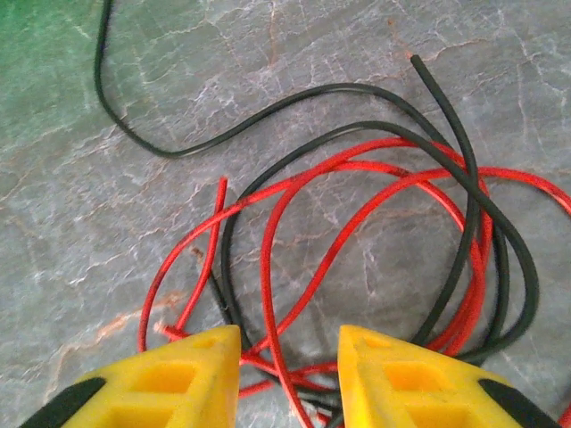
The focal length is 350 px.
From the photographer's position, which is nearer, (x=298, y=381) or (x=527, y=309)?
(x=527, y=309)

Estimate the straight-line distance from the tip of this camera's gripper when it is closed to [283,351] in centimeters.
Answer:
5.0

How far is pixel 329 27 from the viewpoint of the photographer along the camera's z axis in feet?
0.472

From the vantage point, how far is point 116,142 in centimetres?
17.2

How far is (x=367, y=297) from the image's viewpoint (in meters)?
0.131

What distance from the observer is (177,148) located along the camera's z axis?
16.1cm

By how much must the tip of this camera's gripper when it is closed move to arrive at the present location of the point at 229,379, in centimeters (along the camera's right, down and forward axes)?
(-1.3, 0.2, -1.7)

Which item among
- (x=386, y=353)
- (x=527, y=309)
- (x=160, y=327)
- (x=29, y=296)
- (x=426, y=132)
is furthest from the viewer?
(x=29, y=296)

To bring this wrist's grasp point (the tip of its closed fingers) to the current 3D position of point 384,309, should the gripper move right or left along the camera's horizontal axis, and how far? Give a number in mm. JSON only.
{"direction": "right", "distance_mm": 35}

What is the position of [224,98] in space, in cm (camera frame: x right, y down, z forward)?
(-2.9, -5.0, 15.6)

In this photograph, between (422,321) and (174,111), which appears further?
(174,111)

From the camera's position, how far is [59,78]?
187 millimetres

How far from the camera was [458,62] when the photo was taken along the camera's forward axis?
128mm

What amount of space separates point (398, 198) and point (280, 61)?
76 mm

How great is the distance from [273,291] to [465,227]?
0.075 m

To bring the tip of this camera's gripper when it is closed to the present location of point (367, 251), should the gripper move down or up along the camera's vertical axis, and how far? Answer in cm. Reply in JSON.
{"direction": "up", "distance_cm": 2.0}

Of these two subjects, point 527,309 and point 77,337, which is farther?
point 77,337

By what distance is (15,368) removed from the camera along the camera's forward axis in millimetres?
180

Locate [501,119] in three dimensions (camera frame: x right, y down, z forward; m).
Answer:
(0.075, -0.032, 0.122)

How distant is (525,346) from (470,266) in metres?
0.030

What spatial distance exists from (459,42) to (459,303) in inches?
3.76

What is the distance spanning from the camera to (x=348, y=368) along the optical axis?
7.8 centimetres

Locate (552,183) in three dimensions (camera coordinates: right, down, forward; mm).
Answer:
(89, -9, 116)

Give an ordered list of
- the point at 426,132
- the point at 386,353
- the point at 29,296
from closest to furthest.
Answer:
the point at 386,353 < the point at 426,132 < the point at 29,296

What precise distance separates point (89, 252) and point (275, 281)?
98 mm

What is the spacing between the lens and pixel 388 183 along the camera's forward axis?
0.132m

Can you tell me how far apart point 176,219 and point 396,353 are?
116 mm
